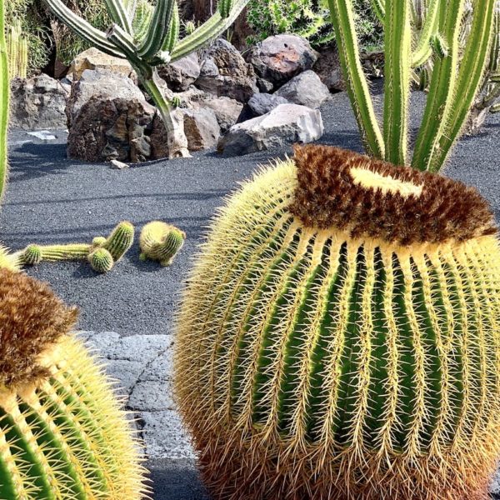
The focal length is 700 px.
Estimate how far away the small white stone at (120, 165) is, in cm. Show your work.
Endpoints: (109, 161), (128, 168)
Real size ≈ 21.4 cm
Size in the image = sqrt((128 - 109)^2 + (168 - 161)^2) = 20 px
Distance = focal length * real size / size in the image = 700 * 21.4 / 20 = 749.0 cm
